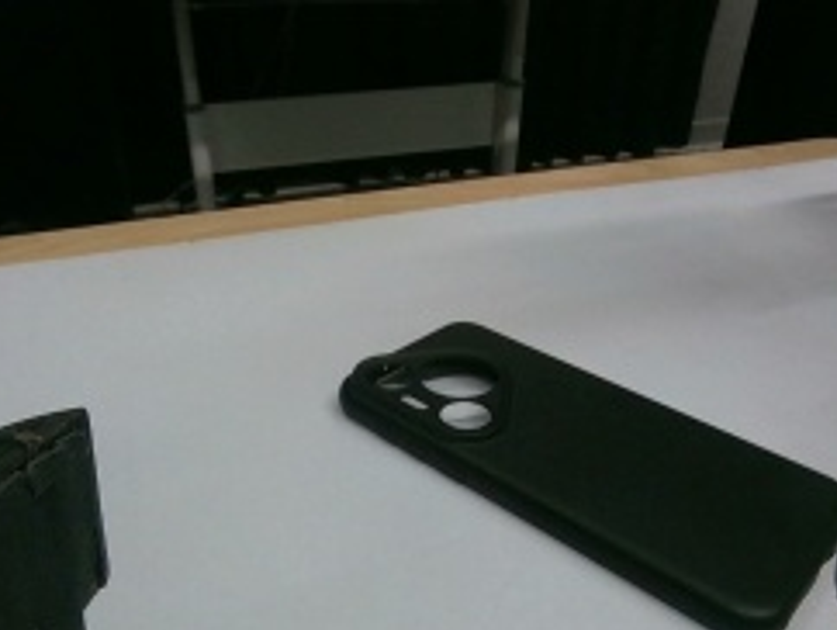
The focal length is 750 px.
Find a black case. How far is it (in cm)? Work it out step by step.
Position in the image: (603, 469)
Opposite edges: (379, 357), (815, 576)
Size in pixels = sqrt((815 - 379)^2 + (576 - 357)^2) = 488 px
Real size: about 15.9 cm
Distance from the camera = focal length * real size / size in pixels = 750 * 15.9 / 488 = 24.4 cm
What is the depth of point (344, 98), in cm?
171.9
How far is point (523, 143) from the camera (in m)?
2.400
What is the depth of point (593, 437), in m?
0.251
